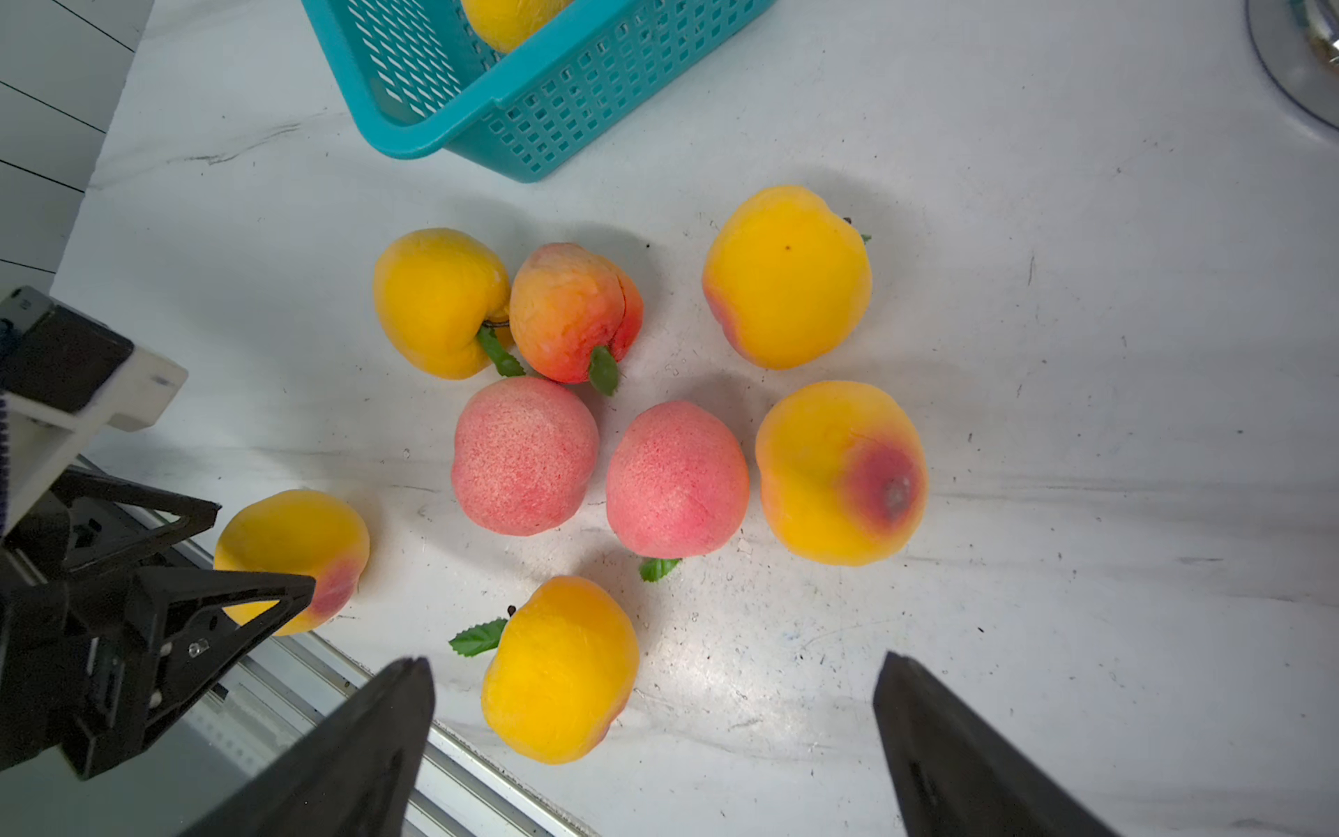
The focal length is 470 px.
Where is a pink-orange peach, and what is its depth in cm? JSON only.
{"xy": [676, 489], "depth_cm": 20.7}
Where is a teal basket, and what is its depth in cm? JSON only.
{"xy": [490, 97], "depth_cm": 20.1}
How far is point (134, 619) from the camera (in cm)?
17.8
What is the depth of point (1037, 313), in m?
0.237
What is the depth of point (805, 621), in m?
0.253
